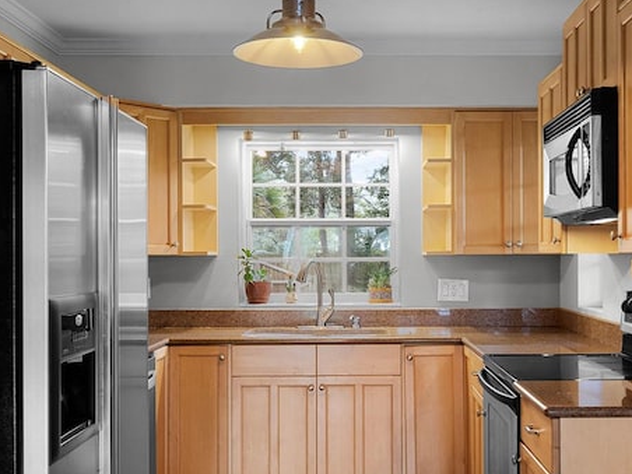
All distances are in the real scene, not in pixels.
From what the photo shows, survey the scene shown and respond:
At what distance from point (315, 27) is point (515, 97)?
171cm

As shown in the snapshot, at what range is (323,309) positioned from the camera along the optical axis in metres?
4.52

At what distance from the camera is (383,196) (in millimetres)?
4707

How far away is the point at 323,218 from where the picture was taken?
15.5 feet

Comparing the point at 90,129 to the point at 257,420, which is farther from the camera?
the point at 257,420

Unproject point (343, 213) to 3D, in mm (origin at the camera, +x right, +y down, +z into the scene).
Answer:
(162, -140, 4732)

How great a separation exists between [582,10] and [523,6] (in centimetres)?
73

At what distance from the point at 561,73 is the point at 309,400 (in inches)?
77.2

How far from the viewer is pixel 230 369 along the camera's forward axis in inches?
158

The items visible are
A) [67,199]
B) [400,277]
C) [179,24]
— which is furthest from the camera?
[400,277]

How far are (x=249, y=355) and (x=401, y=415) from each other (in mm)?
817

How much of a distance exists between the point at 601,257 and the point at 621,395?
162cm

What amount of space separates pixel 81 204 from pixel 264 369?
2007mm

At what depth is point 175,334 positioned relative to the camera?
4206mm

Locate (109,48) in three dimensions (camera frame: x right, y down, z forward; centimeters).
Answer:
(-106, -98, 423)

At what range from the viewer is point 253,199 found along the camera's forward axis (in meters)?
4.73

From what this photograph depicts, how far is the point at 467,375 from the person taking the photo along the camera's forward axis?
3.83 metres

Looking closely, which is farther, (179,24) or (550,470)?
(179,24)

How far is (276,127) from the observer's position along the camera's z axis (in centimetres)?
464

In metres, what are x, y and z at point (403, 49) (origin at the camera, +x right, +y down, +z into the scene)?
(0.46, -0.98, 4.17)

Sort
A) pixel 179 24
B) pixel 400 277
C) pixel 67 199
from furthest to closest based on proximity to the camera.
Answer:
pixel 400 277 → pixel 179 24 → pixel 67 199

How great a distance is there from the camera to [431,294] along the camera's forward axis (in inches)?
182

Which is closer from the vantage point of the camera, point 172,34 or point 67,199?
point 67,199
